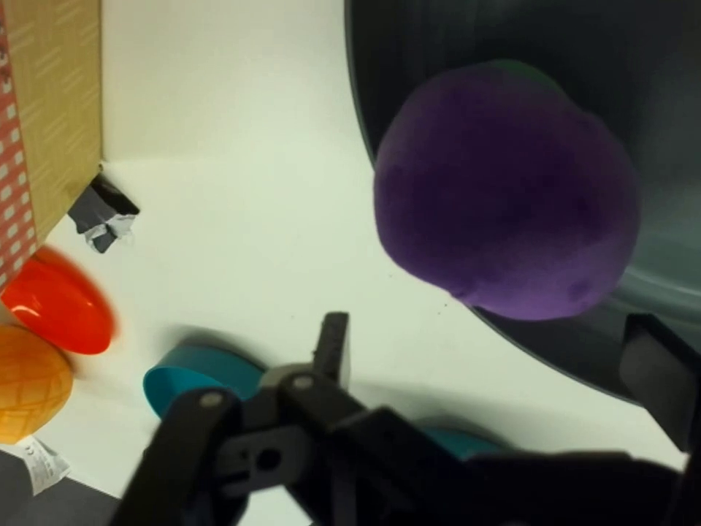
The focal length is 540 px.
**Question:** Looking at the toy, how wide is it (centimetres)? Leave out the unit.
**Answer:** 7.6

**Question:** Measure how far the teal dish @ [204, 372] and the toy @ [507, 189] are from each other. Answer in centimetres. Leave out the unit.
**Answer:** 25.7

